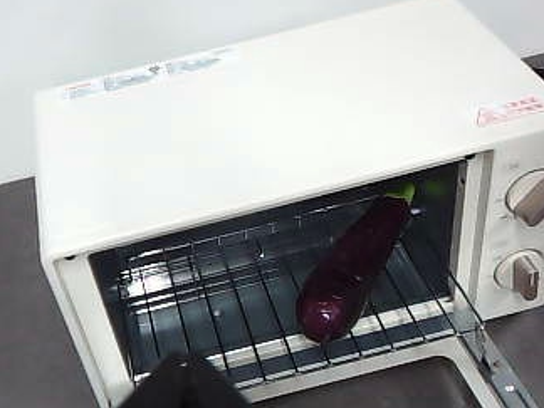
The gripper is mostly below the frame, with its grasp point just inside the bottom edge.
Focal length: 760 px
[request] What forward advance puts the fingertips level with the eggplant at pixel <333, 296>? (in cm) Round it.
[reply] roughly 37 centimetres
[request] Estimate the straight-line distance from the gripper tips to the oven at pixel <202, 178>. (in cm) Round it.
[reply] roughly 39 centimetres
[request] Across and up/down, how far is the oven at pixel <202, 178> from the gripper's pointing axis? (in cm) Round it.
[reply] right 1 centimetre, then down 8 centimetres
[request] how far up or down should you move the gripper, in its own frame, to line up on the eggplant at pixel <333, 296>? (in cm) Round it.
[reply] down 16 centimetres
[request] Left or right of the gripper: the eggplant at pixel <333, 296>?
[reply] right
